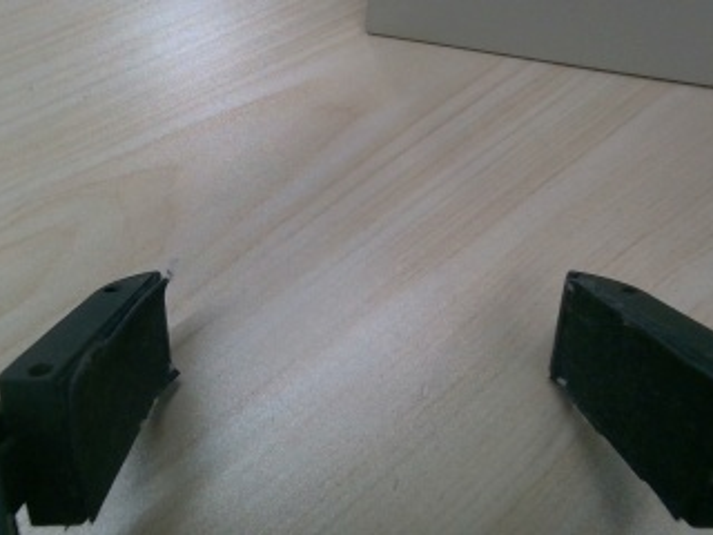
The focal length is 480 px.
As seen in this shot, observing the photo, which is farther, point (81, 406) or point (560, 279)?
point (560, 279)

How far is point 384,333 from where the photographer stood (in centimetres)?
11.3

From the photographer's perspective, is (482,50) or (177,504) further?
(482,50)

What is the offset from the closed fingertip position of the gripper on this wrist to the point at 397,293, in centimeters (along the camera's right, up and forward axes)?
(1.0, 0.0, 0.5)

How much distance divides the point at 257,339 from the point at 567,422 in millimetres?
69

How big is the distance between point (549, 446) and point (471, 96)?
3.96 inches

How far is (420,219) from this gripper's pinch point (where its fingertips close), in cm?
2.9

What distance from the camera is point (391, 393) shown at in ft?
0.349

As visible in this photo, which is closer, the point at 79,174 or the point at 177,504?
the point at 177,504

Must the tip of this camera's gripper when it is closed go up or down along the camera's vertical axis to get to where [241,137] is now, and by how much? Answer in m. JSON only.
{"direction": "up", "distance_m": 0.044}

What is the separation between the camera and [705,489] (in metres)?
0.065

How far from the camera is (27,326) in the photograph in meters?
0.105

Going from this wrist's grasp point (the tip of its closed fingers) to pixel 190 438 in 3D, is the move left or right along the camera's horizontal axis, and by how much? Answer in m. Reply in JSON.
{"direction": "left", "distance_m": 0.034}

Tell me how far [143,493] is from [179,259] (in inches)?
2.10

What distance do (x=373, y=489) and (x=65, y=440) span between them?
0.060 meters

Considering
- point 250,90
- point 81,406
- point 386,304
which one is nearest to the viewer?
point 81,406

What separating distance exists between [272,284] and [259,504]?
4.8 cm

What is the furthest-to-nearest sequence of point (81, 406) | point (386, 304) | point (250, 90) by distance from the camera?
point (250, 90), point (386, 304), point (81, 406)

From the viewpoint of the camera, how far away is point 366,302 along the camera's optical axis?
0.116 m

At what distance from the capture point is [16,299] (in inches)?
4.26

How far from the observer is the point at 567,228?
13.0cm

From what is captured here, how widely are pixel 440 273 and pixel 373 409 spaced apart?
0.038 m

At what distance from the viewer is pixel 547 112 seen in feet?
0.489

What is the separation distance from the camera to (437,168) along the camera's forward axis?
136mm

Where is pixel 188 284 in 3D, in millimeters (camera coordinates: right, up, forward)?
(-41, -4, 114)

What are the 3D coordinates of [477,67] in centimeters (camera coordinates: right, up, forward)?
(3.8, 6.3, 15.5)

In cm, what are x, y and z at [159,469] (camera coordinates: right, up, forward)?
(-4.0, -4.1, 9.5)
